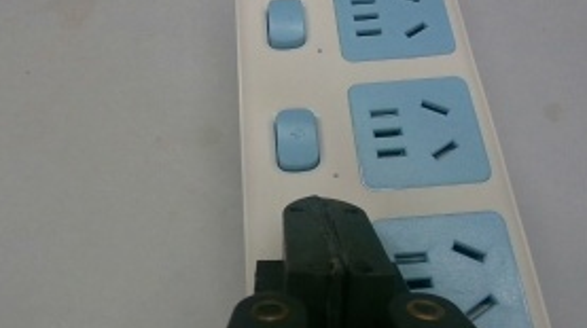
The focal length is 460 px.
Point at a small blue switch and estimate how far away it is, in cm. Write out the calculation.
Position in the image: (297, 121)
Endpoints: (275, 141), (315, 138)
Apparent size = sqrt((315 - 275)^2 + (141 - 138)^2) = 40 px
True size ≈ 1.1 cm
Distance from the camera = focal length * true size / apparent size = 460 * 1.1 / 40 = 12.7 cm
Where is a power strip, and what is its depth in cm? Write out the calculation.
Position in the image: (367, 132)
Endpoints: (244, 180), (505, 168)
Apparent size = sqrt((505 - 244)^2 + (180 - 168)^2) = 261 px
True size ≈ 6.9 cm
Distance from the camera = focal length * true size / apparent size = 460 * 6.9 / 261 = 12.2 cm
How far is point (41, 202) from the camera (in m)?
0.155
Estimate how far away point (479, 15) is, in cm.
17.8
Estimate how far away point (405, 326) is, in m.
0.068
